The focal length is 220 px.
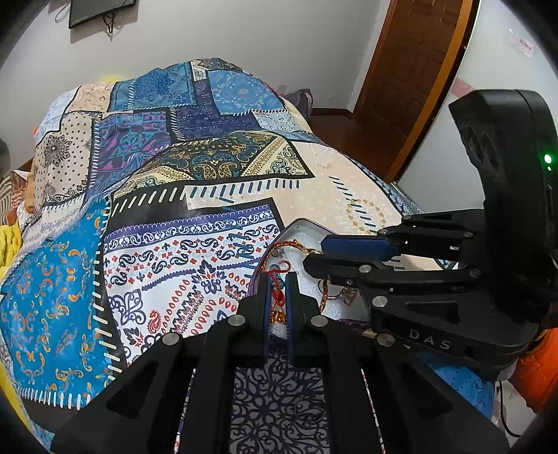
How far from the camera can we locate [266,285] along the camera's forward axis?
0.106 m

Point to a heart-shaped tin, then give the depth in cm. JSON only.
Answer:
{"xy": [303, 227], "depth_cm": 17.2}

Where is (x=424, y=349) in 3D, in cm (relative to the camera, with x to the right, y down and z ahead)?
(5.8, 4.9, 6.0)

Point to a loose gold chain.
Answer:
(307, 250)

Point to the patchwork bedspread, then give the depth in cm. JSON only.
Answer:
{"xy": [195, 168], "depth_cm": 20.5}

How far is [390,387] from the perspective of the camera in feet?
0.143

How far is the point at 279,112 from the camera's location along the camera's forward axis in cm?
54.0

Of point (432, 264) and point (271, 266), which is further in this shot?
point (432, 264)

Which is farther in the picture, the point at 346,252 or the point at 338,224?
the point at 338,224

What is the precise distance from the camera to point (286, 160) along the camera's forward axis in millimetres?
269

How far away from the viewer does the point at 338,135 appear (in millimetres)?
1671

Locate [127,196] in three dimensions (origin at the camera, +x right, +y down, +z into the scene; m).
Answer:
(-0.142, -0.026, 0.163)

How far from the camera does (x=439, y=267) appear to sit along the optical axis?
0.683 feet

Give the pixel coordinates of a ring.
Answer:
(331, 292)

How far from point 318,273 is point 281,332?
1.85 inches

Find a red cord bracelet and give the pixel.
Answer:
(279,298)

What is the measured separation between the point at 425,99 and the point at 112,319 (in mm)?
1915

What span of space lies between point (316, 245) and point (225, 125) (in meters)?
0.417

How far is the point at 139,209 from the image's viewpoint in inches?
6.28

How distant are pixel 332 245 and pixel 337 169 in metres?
0.167

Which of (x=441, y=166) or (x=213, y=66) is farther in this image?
(x=441, y=166)

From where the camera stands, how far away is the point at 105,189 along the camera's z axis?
0.247 metres
